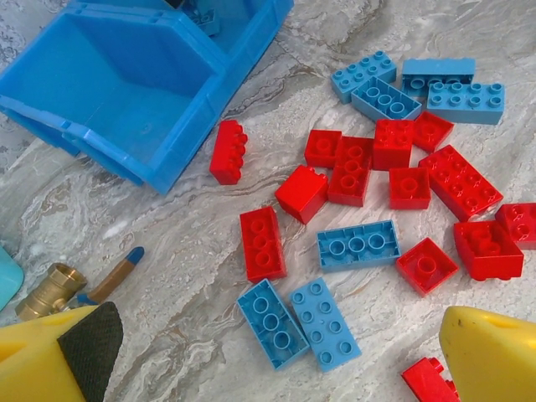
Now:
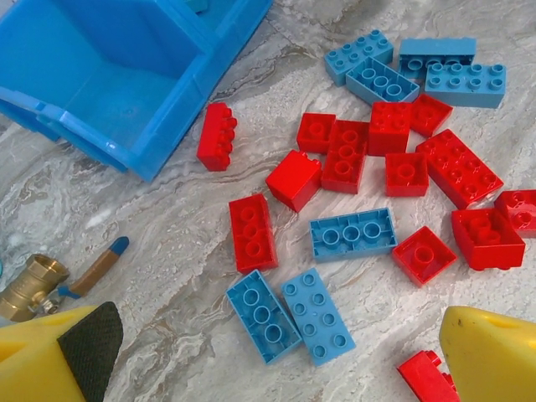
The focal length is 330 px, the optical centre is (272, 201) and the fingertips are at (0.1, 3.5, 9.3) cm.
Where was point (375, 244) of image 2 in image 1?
[380, 254]
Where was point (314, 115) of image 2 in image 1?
[321, 132]
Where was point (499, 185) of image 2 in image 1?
[499, 198]
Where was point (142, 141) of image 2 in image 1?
[158, 156]
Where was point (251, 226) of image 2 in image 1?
[261, 237]
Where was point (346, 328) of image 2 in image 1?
[352, 336]
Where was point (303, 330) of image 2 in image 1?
[310, 337]
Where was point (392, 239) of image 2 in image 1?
[396, 250]
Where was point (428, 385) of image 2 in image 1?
[431, 391]
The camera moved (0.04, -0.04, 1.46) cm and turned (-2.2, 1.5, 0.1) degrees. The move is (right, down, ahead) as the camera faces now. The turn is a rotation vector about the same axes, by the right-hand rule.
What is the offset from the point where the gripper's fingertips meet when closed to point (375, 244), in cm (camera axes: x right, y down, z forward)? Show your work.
In image 1: (380, 254)
Lens distortion: small
Corrected for the turn = (380, 254) rotated by (2.2, -1.5, -0.1) degrees = (370, 241)
Parallax in x = 370 − 375 = -5 px, too small to triangulate
Depth by eye ≈ 25.9 cm
Right of the camera = (x − centre x) × depth ÷ focal length = (375 − 272) × 25.9 ÷ 330 = 8.1 cm
Down from the camera = (y − centre y) × depth ÷ focal length = (244 − 201) × 25.9 ÷ 330 = 3.4 cm
Offset = (right, down, depth) − fingertips = (8.1, 3.4, 25.9) − (0.1, 3.5, 9.3) = (8.0, -0.1, 16.6) cm
Is that point where the fingertips would close? no
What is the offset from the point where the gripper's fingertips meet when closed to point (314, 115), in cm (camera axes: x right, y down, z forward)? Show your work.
In image 1: (321, 132)
Lens distortion: small
Corrected for the turn = (321, 132) rotated by (2.2, -1.5, -0.1) degrees = (312, 119)
Parallax in y = 119 − 115 = 4 px, too small to triangulate
Depth by eye ≈ 31.0 cm
Right of the camera = (x − centre x) × depth ÷ focal length = (314 − 272) × 31.0 ÷ 330 = 3.9 cm
Down from the camera = (y − centre y) × depth ÷ focal length = (115 − 201) × 31.0 ÷ 330 = -8.1 cm
Offset = (right, down, depth) − fingertips = (3.9, -8.1, 31.0) − (0.1, 3.5, 9.3) = (3.8, -11.6, 21.7) cm
Is that point where the fingertips would close? no
